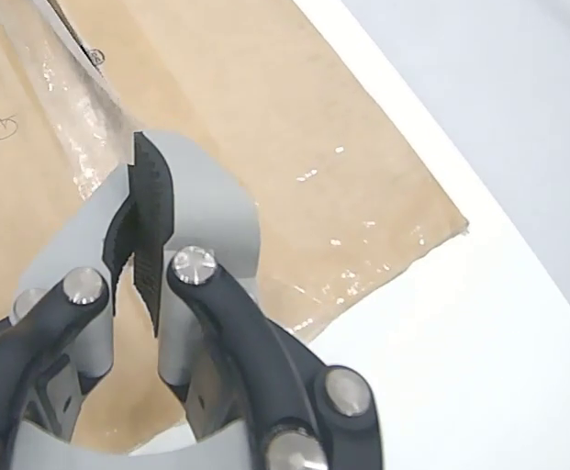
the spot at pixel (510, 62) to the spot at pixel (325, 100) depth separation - 0.907 m
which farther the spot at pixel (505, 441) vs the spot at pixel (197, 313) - the spot at pixel (505, 441)
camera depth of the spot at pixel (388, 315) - 0.395 m
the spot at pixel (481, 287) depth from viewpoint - 0.414 m
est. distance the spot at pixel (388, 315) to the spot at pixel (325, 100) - 0.216 m
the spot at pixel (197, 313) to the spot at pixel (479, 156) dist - 1.108 m
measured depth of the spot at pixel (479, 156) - 1.085 m
